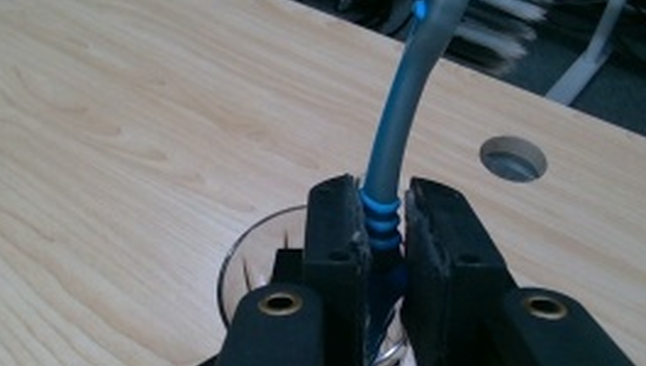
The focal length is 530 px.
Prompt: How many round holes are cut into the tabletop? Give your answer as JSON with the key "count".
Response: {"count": 1}

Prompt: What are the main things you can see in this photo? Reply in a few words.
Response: Black gripper jaws, a grey and blue handle, a clear round container, a wooden table

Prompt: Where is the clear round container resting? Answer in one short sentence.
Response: The clear round container is on the wooden table.

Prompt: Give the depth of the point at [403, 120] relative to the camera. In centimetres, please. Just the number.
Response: 9.2

